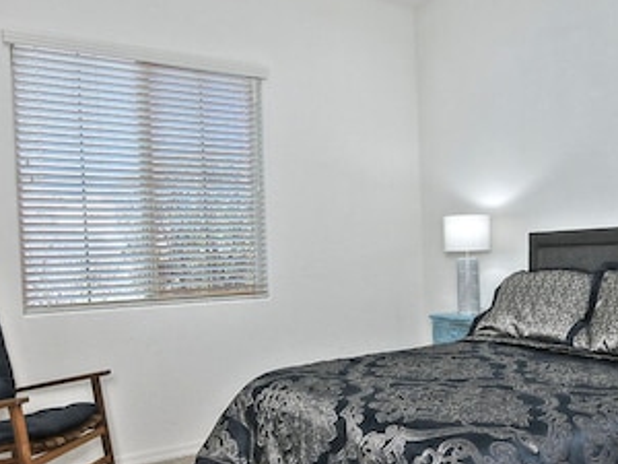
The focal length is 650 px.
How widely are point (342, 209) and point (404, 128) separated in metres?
0.81

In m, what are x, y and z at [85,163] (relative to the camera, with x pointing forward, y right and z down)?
(3.59, -1.19, -0.36)

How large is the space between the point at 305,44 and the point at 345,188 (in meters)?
0.97

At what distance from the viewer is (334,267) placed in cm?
437

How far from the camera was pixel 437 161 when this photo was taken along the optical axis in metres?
4.61

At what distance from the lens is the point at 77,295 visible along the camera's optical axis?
11.6 ft

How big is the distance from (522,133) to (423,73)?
1.07 meters

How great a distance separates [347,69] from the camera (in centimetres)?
449

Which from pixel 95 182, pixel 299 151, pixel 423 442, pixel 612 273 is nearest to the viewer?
pixel 423 442

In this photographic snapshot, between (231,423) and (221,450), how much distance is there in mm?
115

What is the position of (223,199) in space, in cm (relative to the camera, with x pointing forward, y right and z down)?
(401, -51, -20)

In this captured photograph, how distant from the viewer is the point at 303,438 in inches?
86.3

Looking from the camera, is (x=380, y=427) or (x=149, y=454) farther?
(x=149, y=454)

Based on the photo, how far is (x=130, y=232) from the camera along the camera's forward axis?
369 centimetres

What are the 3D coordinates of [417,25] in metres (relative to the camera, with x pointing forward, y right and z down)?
(4.78, 0.79, -1.49)

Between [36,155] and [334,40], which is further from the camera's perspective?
[334,40]

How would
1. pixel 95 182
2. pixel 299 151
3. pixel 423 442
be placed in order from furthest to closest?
pixel 299 151 → pixel 95 182 → pixel 423 442

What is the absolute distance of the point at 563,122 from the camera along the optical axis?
145 inches

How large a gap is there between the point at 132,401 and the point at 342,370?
1.55m

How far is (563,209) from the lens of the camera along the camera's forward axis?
3677 mm

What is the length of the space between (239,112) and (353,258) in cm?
123

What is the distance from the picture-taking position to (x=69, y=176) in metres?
3.55
